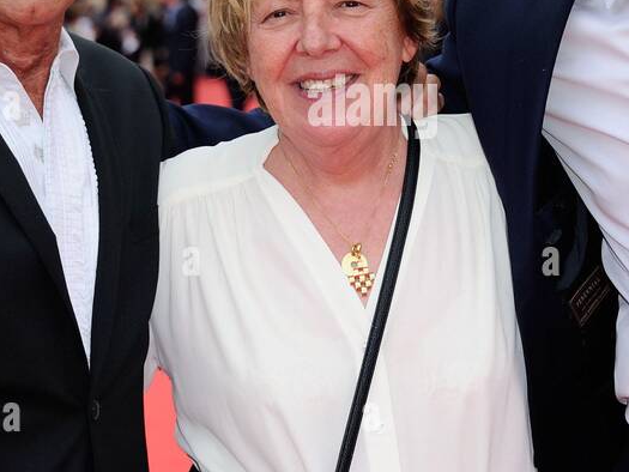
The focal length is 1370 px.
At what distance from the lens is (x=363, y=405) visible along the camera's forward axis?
8.33ft

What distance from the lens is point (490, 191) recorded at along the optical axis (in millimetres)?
2810

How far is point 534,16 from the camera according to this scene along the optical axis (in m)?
2.83

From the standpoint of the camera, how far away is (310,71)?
2.72 metres

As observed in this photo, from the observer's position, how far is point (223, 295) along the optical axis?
268cm

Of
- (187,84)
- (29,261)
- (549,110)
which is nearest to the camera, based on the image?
(29,261)

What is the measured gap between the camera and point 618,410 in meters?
2.90

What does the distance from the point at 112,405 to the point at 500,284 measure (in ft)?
2.58

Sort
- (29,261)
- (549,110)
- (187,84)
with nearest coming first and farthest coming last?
(29,261) → (549,110) → (187,84)

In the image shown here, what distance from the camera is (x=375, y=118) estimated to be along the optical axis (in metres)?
2.75

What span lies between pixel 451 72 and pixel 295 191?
0.52m

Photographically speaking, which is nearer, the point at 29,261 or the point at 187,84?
the point at 29,261

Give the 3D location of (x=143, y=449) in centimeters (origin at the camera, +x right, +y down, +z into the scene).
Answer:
(-33, 41, 266)

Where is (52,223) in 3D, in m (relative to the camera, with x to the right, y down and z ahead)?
(-0.48, -0.02, 2.52)

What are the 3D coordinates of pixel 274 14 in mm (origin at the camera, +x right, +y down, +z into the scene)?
(-81, -452, 2794)

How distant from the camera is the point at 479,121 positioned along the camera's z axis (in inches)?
113

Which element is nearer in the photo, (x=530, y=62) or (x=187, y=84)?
(x=530, y=62)

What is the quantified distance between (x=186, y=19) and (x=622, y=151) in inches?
653

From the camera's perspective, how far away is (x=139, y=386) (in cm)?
266

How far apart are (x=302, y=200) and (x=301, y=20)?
363 mm

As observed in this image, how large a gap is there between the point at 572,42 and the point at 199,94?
21.4 metres

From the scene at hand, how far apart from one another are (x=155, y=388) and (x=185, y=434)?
4880 millimetres
